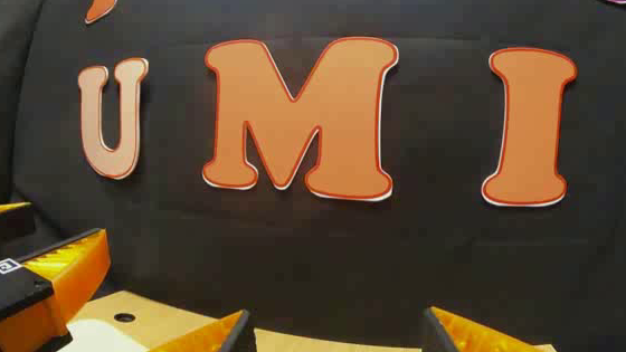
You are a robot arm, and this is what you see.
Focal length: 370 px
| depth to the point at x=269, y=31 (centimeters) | 63.1 |
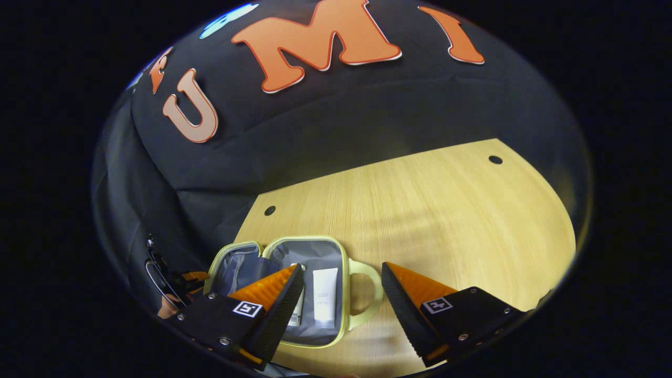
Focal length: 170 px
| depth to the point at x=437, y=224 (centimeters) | 34.2 |
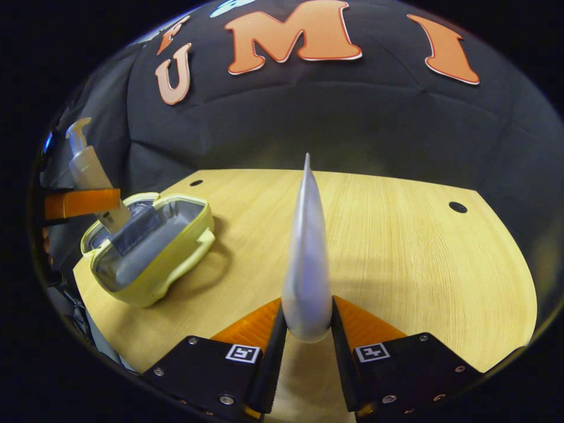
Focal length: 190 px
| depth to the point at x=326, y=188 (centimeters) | 49.1 |
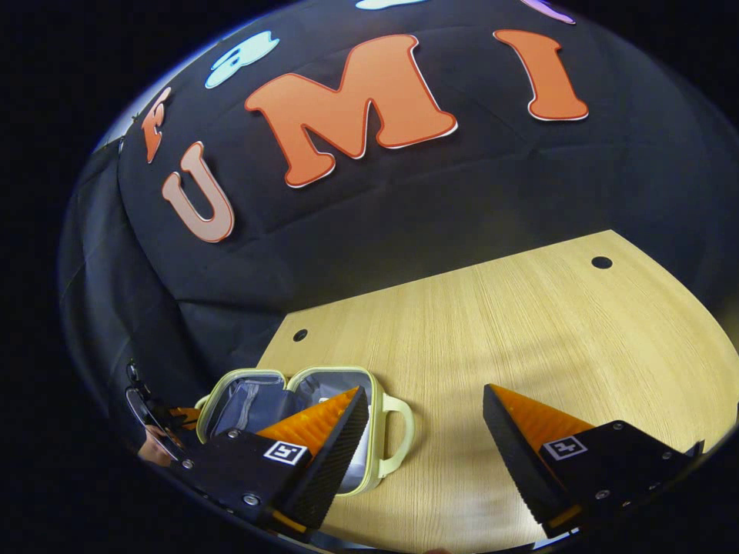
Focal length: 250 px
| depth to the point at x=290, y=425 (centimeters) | 10.1 |
